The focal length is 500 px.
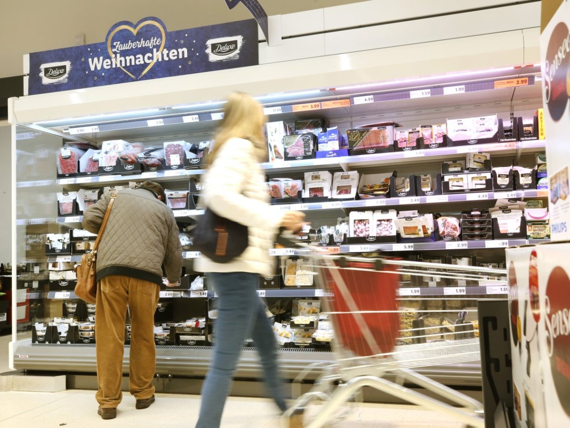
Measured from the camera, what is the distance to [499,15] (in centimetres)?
295

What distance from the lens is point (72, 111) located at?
3695 millimetres

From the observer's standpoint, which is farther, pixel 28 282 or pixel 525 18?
pixel 28 282

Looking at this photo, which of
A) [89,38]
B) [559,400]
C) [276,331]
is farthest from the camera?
[89,38]

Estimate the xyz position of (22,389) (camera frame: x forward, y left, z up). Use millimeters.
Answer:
(3668, 1921, -1281)

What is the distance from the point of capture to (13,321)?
12.4 ft

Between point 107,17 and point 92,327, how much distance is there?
13.0 ft

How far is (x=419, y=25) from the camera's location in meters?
3.07

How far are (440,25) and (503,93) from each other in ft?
2.76

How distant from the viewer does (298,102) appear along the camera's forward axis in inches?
133

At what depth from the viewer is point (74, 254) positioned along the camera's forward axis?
4.02 metres

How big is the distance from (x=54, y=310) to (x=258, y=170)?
2.87 m

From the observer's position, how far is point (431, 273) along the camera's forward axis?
7.30 ft

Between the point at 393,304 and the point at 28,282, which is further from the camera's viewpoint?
the point at 28,282

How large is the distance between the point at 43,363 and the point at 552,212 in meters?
3.70

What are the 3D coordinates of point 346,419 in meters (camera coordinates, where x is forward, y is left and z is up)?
(2.80, -0.34, -1.14)

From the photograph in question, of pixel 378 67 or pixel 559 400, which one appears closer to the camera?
pixel 559 400

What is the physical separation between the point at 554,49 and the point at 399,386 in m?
1.32

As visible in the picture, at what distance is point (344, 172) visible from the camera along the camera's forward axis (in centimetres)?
368

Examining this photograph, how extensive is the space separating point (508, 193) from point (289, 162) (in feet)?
4.73

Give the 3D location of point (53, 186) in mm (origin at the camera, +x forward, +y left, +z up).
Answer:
(4152, 1918, 230)

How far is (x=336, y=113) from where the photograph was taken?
3898mm

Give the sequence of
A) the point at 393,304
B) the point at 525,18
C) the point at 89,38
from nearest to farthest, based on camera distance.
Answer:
the point at 393,304, the point at 525,18, the point at 89,38
